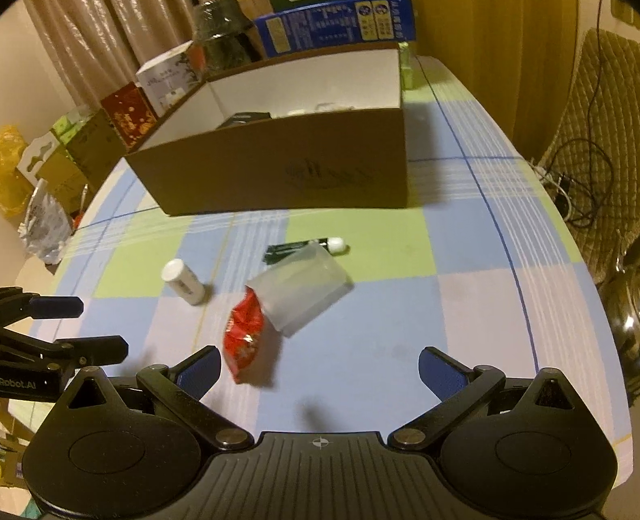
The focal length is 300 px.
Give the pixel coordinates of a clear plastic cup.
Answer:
(301, 288)

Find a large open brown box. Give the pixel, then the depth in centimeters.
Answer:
[280,166], 30.0 centimeters

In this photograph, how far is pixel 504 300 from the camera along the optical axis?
224 mm

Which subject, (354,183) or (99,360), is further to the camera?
(354,183)

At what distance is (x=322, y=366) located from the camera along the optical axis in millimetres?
228

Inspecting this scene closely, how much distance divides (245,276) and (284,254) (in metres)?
0.048

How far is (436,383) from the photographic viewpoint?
0.109 m

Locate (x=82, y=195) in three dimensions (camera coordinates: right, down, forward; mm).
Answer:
(-1046, -301, 1015)

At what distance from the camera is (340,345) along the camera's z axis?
0.776 feet

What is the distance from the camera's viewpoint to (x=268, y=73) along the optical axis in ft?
1.435

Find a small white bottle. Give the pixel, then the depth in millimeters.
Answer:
(183, 280), 269 millimeters

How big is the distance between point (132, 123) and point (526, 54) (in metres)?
1.036

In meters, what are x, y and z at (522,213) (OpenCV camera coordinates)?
(0.220, -0.054, 0.275)

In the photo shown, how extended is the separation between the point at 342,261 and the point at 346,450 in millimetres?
242

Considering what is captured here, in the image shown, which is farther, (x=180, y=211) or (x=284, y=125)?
(x=180, y=211)

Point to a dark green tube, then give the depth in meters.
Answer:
(304, 247), 0.280 meters

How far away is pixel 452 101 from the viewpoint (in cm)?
44.1

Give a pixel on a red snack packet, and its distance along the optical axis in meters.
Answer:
[242, 333], 0.219 meters

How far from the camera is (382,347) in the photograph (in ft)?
0.747

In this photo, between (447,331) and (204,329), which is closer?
(447,331)

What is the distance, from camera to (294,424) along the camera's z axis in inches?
7.99

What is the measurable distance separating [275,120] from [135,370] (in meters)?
0.285
